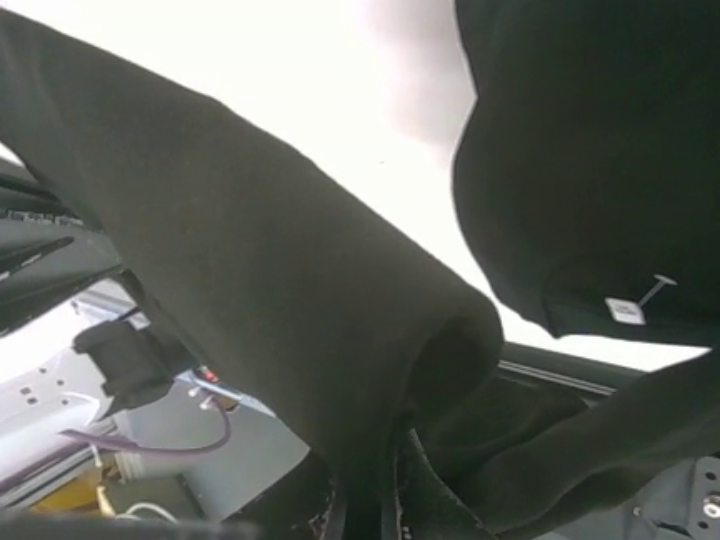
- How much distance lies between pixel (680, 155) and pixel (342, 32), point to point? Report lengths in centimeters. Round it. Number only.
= 26
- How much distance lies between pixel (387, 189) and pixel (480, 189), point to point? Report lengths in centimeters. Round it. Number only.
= 15
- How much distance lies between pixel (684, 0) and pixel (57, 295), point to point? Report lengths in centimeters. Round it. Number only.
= 26
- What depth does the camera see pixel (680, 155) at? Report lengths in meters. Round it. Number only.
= 0.26
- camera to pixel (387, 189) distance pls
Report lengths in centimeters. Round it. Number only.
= 48
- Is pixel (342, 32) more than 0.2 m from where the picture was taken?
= Yep
